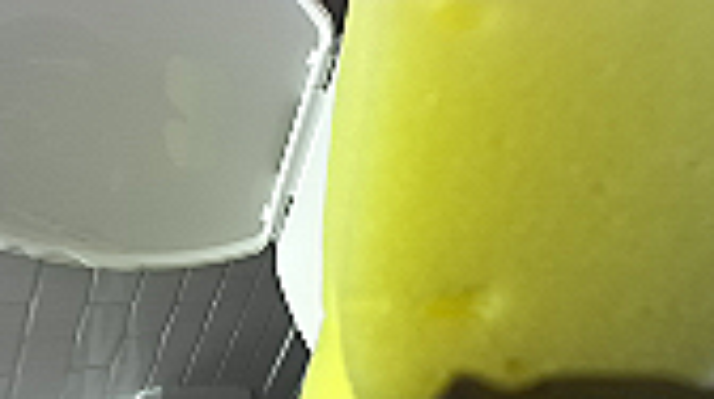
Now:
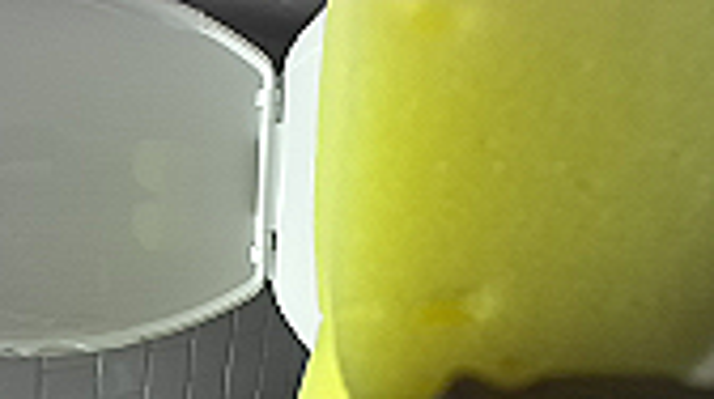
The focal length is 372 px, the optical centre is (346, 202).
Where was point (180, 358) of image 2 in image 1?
[173, 283]
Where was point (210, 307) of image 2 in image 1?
[211, 253]
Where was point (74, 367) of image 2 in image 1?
[73, 265]
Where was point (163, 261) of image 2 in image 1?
[177, 196]
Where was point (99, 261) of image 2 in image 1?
[116, 181]
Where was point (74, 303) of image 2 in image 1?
[84, 216]
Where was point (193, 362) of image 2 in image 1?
[183, 290]
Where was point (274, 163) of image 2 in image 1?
[308, 127]
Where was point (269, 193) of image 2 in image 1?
[297, 156]
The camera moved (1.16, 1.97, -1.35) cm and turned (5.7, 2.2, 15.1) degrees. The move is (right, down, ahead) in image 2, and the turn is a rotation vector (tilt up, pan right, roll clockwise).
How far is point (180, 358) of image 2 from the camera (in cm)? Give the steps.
In image 1: (173, 283)
Lens distortion: small
With the camera's turn undone = (173, 283) rotated by (-5.7, -2.2, -15.1) degrees = (183, 371)
Shift in y = 371 - 358 = 13 px
Pixels from centre = 371 - 202 = 169 px
Depth = (focal length × move down - pixels from centre × move ahead) / shift = (372 × 1.97 - 169 × (-1.35)) / 13 = (732.84 - (-228.15)) / 13 = 960.99 / 13 = 73.9 cm
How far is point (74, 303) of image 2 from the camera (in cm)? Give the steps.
In image 1: (84, 216)
Lens distortion: small
With the camera's turn undone = (84, 216) rotated by (-5.7, -2.2, -15.1) degrees = (75, 327)
Shift in y = 327 - 303 = 24 px
Pixels from centre = 327 - 202 = 125 px
Depth = (focal length × move down - pixels from centre × move ahead) / shift = (372 × 1.97 - 125 × (-1.35)) / 24 = (732.84 - (-168.75)) / 24 = 901.59 / 24 = 37.6 cm
